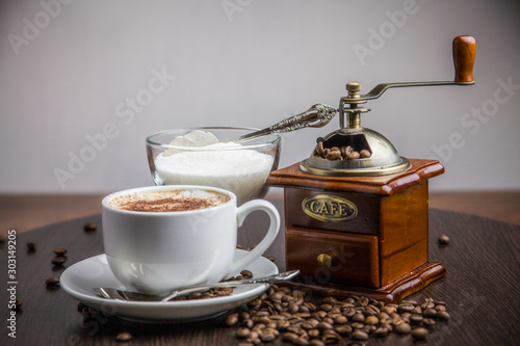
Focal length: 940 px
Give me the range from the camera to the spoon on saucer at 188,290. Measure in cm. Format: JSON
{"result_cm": 63.9}
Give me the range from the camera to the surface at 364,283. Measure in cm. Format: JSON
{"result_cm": 67.6}
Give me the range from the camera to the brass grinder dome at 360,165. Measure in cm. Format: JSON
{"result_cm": 68.0}
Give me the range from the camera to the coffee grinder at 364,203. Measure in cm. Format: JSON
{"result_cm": 66.8}
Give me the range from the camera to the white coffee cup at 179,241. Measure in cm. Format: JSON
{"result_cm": 62.8}
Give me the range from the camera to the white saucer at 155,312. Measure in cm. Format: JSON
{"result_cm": 60.5}
